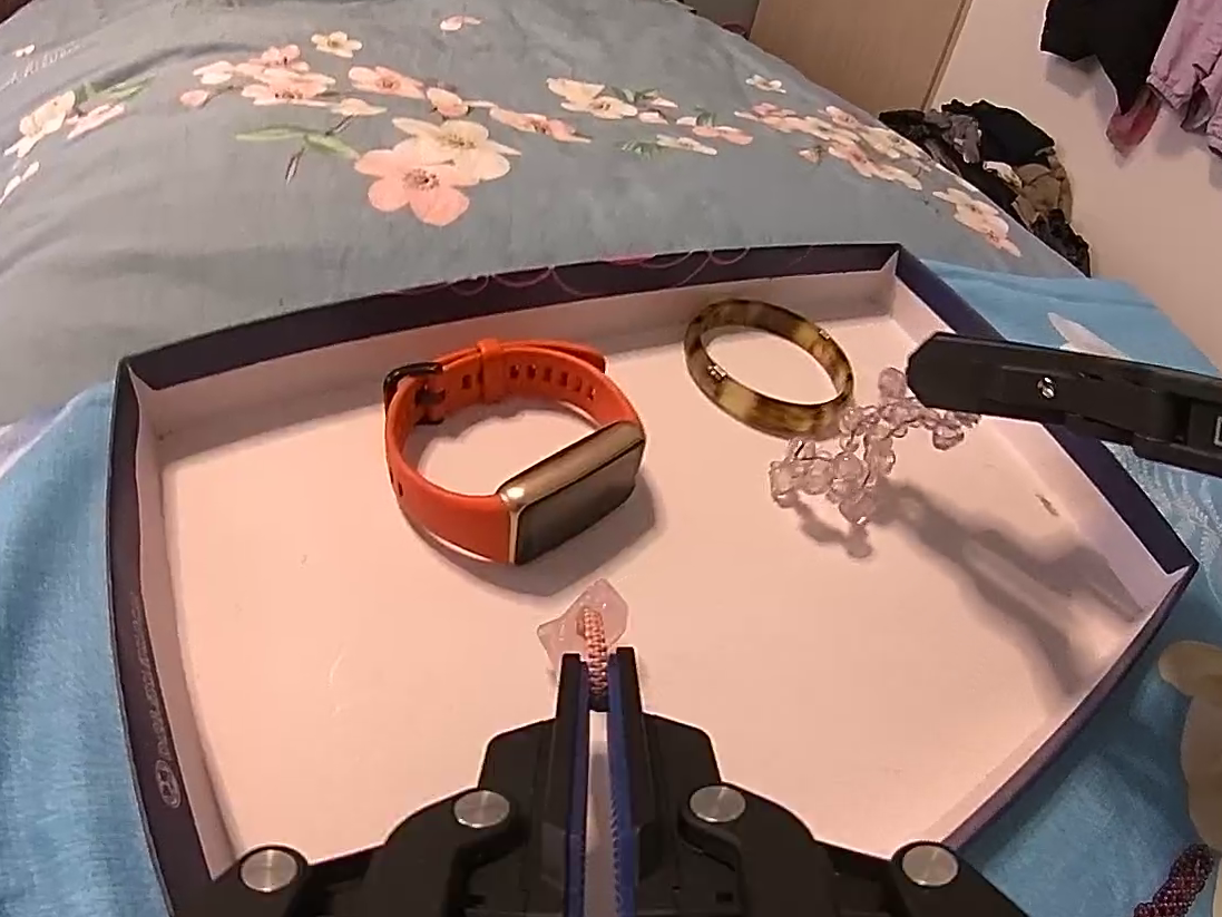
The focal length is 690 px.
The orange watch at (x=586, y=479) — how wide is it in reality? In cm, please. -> 6.6cm
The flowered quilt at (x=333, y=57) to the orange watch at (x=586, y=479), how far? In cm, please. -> 66.7cm
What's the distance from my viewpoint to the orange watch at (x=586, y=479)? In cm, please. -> 16.0cm
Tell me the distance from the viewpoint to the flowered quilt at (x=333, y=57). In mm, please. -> 571mm
